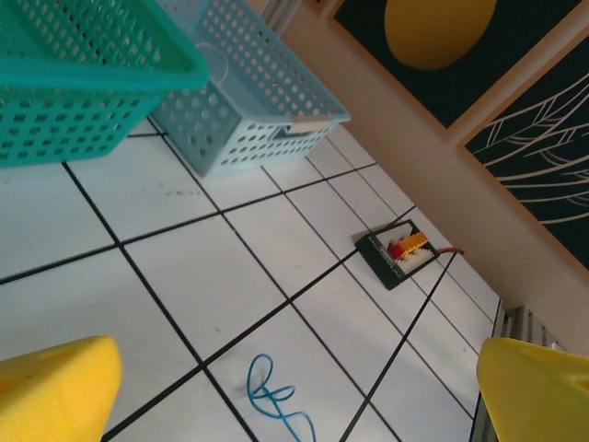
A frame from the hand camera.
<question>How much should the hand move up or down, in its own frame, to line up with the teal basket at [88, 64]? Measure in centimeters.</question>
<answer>Move the gripper 6.3 centimeters up.</answer>
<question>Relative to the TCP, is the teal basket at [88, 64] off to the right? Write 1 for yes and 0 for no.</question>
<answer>0</answer>
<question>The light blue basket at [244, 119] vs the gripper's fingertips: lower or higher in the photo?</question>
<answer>The light blue basket at [244, 119] is higher in the photo.</answer>
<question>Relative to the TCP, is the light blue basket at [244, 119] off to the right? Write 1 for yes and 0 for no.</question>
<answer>0</answer>
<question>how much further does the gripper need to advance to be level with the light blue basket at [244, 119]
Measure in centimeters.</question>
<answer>Still 22.6 centimeters.</answer>
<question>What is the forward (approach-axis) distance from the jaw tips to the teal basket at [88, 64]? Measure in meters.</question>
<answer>Still 0.126 meters.</answer>
